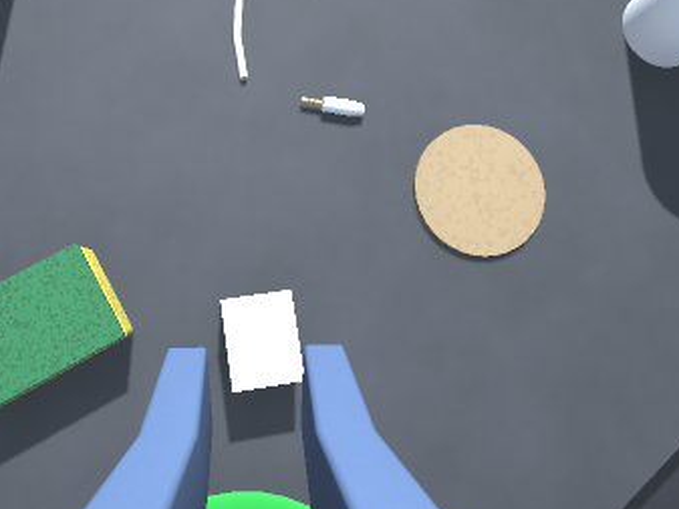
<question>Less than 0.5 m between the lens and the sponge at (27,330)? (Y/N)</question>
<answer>Y.</answer>
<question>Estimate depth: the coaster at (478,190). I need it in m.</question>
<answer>0.337 m.</answer>
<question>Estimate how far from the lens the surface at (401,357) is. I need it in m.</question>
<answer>0.320 m.</answer>
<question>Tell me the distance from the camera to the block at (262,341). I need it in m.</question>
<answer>0.267 m.</answer>
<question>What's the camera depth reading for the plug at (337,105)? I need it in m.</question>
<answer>0.313 m.</answer>
